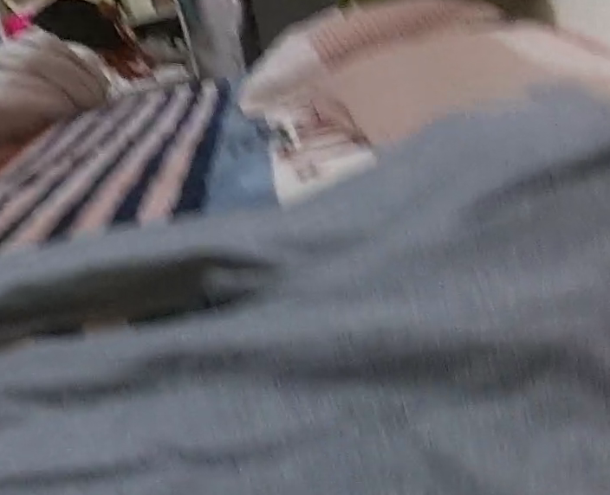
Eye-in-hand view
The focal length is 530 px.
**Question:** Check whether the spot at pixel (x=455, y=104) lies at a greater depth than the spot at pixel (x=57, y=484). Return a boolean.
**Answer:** true

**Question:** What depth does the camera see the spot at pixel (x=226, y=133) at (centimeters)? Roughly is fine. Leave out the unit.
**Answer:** 76

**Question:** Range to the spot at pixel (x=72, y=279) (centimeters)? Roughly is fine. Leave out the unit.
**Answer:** 29

